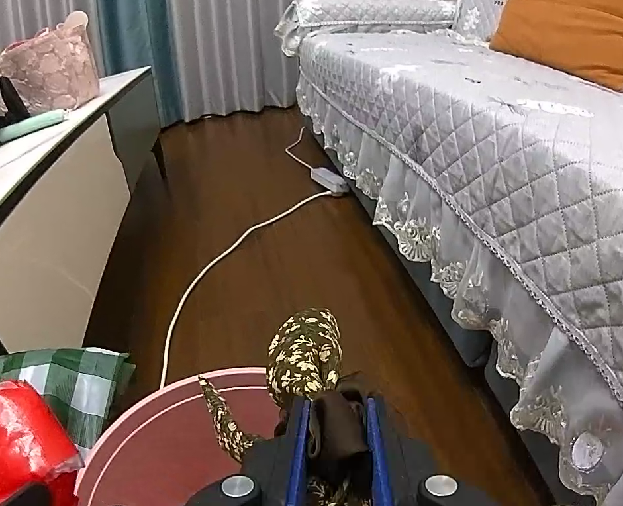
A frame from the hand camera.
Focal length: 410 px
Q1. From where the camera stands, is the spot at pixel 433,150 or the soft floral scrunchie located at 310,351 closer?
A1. the soft floral scrunchie located at 310,351

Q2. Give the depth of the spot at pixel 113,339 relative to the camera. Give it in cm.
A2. approx. 72.2cm

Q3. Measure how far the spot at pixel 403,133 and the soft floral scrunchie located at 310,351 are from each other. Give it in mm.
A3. approx. 554mm

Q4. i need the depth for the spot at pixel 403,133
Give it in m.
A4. approx. 0.620m

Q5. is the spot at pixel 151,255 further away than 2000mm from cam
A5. nope

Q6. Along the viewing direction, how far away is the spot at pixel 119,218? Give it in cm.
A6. approx. 75.0cm

